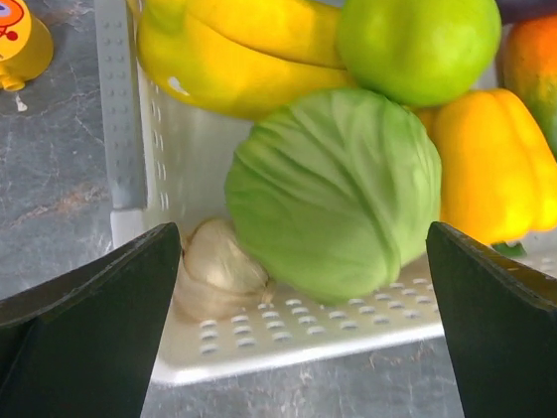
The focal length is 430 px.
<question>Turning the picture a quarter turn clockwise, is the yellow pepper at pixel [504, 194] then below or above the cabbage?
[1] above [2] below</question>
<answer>[2]</answer>
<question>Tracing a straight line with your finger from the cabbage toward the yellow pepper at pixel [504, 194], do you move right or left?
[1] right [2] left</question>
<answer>[1]</answer>
